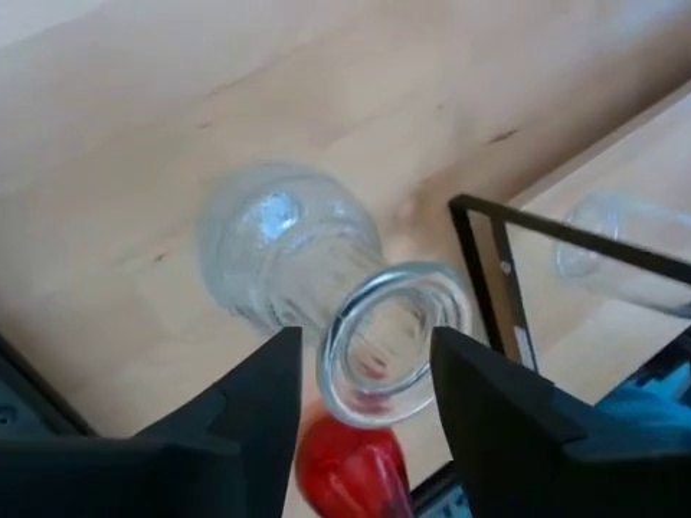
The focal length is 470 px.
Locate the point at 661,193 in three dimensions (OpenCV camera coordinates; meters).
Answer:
(0.206, -0.043, 0.314)

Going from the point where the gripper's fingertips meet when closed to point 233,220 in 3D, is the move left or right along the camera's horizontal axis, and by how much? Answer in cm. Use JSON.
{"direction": "left", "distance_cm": 6.2}

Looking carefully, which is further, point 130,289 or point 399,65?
point 399,65

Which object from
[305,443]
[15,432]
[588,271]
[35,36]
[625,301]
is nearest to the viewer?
[35,36]

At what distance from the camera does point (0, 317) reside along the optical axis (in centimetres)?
20.2

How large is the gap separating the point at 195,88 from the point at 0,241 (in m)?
0.107

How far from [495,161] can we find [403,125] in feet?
0.247

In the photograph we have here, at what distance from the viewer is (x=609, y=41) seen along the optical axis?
1.011 feet

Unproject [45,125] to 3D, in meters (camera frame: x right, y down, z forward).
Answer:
(-0.124, -0.055, 0.185)

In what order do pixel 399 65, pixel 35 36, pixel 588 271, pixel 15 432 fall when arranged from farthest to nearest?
pixel 588 271 → pixel 399 65 → pixel 15 432 → pixel 35 36

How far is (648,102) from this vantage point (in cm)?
34.5

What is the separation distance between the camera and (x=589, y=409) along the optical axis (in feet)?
0.224

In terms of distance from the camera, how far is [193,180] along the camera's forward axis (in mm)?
220

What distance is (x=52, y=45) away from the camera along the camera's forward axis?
17.8 cm

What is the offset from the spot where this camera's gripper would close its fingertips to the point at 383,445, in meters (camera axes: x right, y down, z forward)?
(0.019, 0.095, 0.177)

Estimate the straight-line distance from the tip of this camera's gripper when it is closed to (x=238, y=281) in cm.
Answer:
14.9

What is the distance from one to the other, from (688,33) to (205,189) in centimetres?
35.3

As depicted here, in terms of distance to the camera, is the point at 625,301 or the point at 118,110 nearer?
the point at 118,110

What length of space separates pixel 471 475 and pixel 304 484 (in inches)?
8.56

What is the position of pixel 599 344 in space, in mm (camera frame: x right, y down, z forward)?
(182, 62, 341)

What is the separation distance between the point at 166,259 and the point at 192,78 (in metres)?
0.087

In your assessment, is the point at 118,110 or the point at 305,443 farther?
the point at 305,443

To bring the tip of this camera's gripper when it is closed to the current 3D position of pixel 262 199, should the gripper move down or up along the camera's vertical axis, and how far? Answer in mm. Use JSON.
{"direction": "up", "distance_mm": 51}

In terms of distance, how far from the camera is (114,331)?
0.228 meters

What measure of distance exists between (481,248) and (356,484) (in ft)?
0.522

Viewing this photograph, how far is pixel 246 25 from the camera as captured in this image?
207 mm

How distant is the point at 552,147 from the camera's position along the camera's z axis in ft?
1.043
